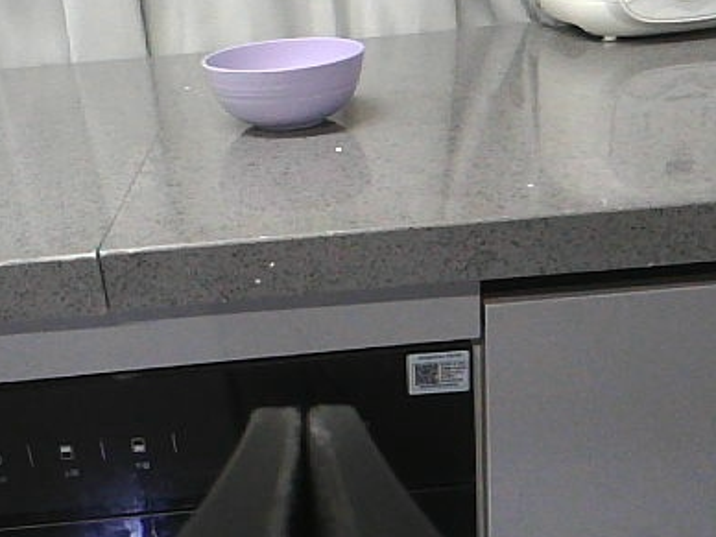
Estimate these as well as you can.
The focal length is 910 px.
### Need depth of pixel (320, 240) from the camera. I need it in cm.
It's 53.3cm away.

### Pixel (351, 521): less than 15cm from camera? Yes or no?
Yes

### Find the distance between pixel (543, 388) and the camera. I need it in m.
Looks like 0.601m.

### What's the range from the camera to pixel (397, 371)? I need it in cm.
Around 59.5cm.

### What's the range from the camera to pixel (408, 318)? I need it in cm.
The depth is 57.8cm.

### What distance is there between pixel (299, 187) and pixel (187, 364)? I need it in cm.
About 13.8cm, straight-line.

